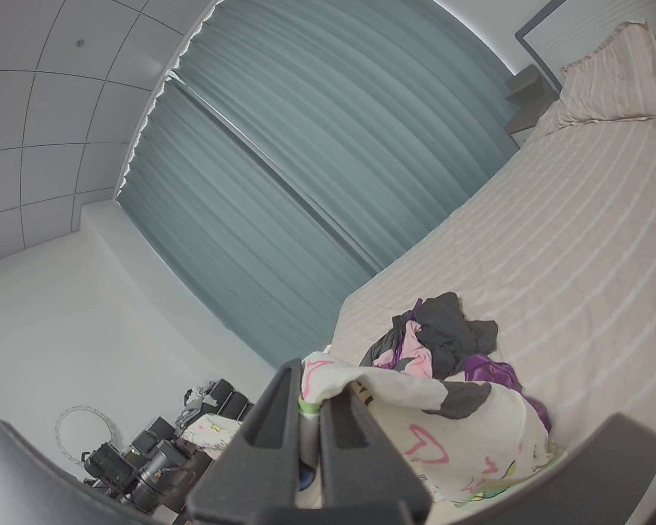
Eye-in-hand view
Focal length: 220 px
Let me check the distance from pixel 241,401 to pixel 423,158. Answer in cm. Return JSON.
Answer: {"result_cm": 247.3}
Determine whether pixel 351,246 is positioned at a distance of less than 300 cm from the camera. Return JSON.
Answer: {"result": true}
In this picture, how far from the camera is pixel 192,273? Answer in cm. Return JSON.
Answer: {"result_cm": 200.2}
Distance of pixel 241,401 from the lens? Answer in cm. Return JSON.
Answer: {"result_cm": 178.3}
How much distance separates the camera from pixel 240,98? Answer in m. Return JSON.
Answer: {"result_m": 1.314}
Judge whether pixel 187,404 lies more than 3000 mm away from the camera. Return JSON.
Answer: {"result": false}
